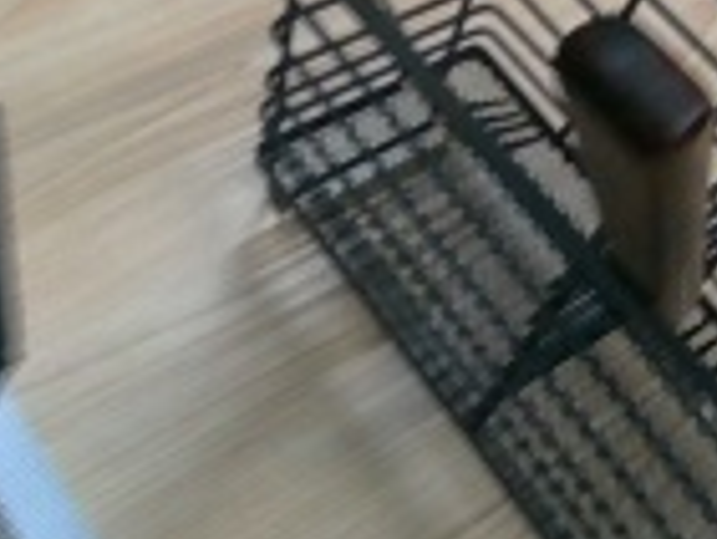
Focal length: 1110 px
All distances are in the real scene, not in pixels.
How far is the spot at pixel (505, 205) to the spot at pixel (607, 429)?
7.2 centimetres.
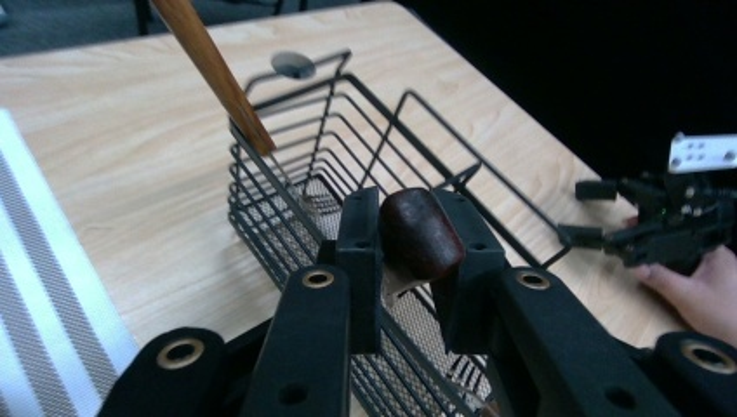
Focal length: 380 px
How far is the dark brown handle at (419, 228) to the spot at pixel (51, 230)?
27.5 centimetres.
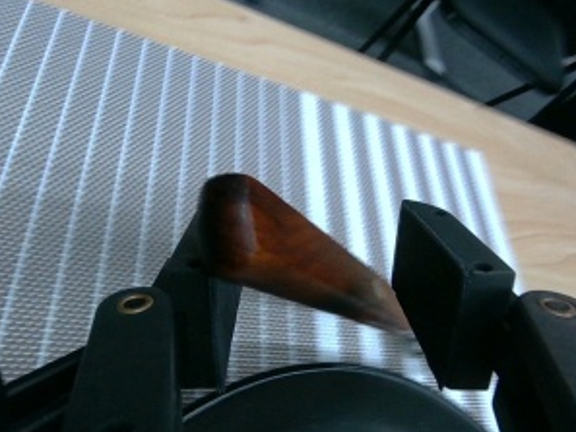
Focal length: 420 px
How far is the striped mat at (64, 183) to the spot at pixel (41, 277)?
3.9 centimetres.
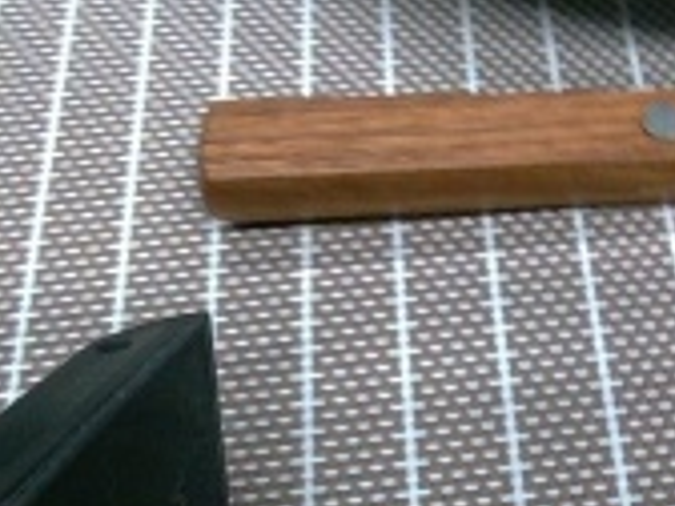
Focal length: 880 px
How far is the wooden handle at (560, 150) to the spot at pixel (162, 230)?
5.7 centimetres.
